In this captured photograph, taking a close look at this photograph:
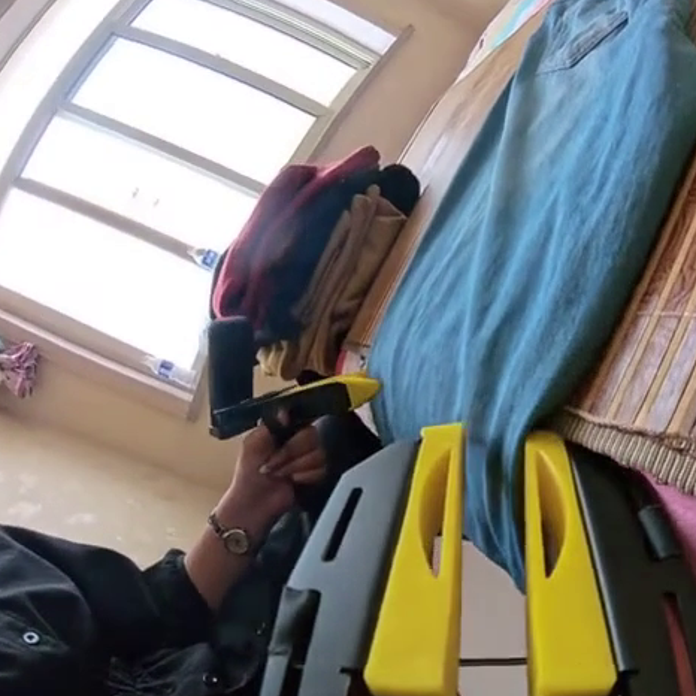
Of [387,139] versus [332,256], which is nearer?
[332,256]

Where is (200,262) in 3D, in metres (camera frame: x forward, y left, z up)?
(1.649, 0.580, 0.341)

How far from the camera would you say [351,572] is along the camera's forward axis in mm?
73

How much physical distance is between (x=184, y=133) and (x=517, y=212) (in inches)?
76.09

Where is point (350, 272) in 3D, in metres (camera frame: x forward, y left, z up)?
(0.602, -0.001, 0.106)

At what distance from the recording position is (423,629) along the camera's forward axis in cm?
5.8

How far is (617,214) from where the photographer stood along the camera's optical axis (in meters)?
0.128

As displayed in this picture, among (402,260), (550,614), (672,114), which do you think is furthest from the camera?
(402,260)

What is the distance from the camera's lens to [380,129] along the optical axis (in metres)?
1.649

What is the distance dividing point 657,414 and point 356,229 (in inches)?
21.42

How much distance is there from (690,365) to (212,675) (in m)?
0.417

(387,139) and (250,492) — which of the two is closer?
(250,492)

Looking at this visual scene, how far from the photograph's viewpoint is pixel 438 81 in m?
1.633

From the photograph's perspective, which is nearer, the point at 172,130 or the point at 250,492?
the point at 250,492

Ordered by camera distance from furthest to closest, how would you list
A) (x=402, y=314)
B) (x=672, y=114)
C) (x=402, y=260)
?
(x=402, y=260) > (x=402, y=314) > (x=672, y=114)

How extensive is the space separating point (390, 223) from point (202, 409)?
129.1 centimetres

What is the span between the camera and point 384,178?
621 mm

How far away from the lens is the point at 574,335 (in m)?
0.125

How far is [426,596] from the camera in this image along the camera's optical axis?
2.52 inches

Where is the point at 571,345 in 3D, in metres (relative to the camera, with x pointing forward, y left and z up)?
(0.124, -0.072, 0.003)

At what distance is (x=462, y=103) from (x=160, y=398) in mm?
1430

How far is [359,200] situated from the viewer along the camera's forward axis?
592mm

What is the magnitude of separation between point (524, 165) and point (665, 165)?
0.428 ft
